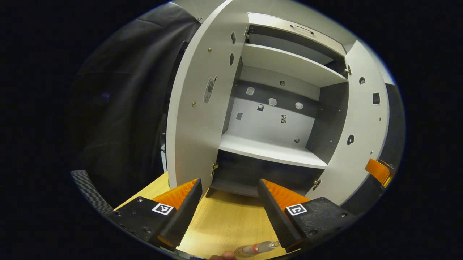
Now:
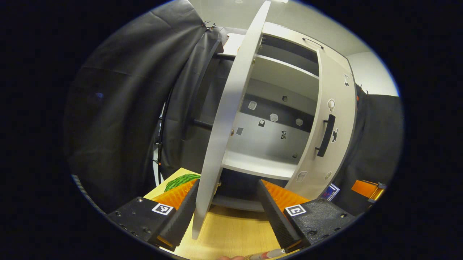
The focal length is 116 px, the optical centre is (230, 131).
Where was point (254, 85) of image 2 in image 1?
[249, 72]
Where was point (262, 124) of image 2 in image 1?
[261, 108]
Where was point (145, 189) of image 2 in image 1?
[154, 177]
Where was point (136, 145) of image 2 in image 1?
[144, 135]
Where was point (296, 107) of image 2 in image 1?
[295, 91]
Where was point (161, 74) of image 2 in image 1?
[161, 70]
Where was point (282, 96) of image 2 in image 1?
[279, 81]
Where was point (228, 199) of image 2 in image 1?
[229, 183]
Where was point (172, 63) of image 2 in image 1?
[170, 59]
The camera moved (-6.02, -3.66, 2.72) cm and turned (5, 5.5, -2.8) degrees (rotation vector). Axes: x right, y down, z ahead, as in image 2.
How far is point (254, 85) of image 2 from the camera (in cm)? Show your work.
Match in image 1: (249, 72)
Lens distortion: too large to triangulate
Estimated depth ≈ 62.2 cm
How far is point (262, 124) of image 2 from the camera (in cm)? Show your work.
Match in image 1: (261, 108)
Lens distortion: small
With the camera's turn undone = (261, 108) rotated by (-5, -5.5, 2.8) degrees = (250, 120)
Parallax in x = 250 - 262 = -12 px
Pixels from centre = 250 - 230 = 20 px
Depth = (focal length × move right - pixels from centre × move ahead) / parallax = (116 × (-6.02) - 20 × 2.72) / (-12) = (-698.32 - 54.4) / (-12) = -752.72 / (-12) = 62.7 cm
